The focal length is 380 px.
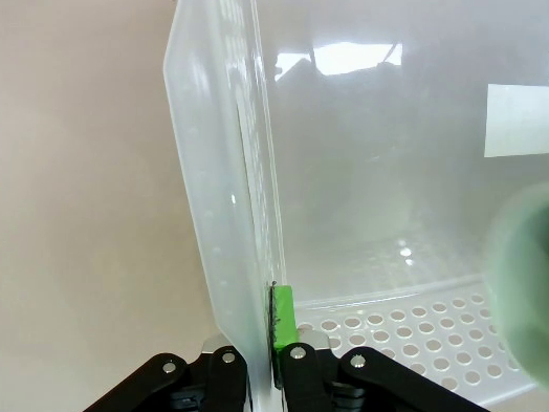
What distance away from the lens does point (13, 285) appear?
22.7 cm

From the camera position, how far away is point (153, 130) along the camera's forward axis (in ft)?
0.582

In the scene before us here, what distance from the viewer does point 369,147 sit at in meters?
0.174

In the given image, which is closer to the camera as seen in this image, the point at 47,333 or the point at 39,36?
the point at 39,36

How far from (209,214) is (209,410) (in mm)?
48

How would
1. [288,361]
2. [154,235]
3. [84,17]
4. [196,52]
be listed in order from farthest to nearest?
[154,235]
[84,17]
[288,361]
[196,52]

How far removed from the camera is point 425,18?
0.487 feet

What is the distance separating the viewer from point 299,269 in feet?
0.668

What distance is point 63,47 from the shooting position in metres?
0.160

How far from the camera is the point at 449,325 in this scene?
17.9 cm

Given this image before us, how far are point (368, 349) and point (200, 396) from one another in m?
0.048

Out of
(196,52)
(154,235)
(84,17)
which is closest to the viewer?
(196,52)

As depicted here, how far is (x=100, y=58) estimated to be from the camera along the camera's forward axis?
162mm

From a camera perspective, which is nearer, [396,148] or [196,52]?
[196,52]

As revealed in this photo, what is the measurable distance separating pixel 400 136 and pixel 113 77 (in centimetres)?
14.2

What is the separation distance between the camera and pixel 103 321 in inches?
9.18

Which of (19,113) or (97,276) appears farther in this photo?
(97,276)

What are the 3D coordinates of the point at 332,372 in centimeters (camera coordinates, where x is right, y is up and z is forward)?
(1.6, -4.5, 9.6)

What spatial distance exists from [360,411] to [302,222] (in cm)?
11.1

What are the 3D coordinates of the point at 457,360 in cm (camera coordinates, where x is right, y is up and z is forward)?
(8.8, -7.3, 15.7)

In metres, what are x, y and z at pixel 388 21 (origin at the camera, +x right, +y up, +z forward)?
(0.051, 0.081, 0.150)

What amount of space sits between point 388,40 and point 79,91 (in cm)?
15.2

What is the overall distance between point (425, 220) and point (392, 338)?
0.208 ft
